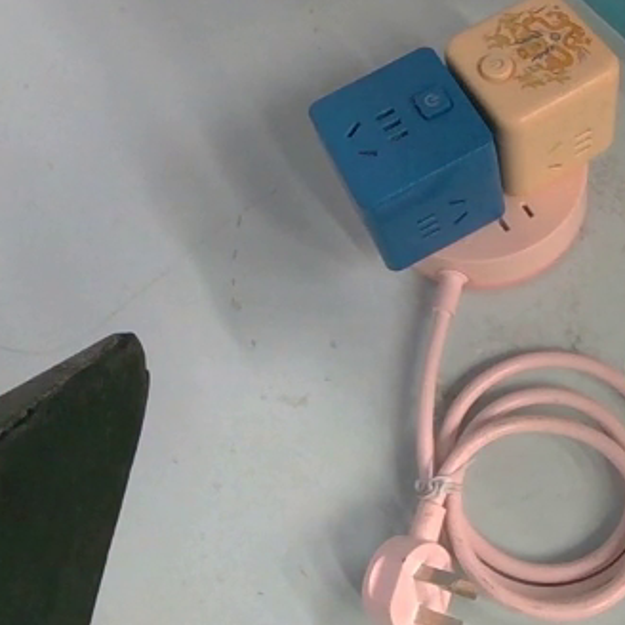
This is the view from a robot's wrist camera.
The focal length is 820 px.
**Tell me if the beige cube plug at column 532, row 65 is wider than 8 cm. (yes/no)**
No.

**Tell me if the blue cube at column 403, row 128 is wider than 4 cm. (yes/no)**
Yes.

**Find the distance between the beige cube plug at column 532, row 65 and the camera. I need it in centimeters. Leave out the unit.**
32.8

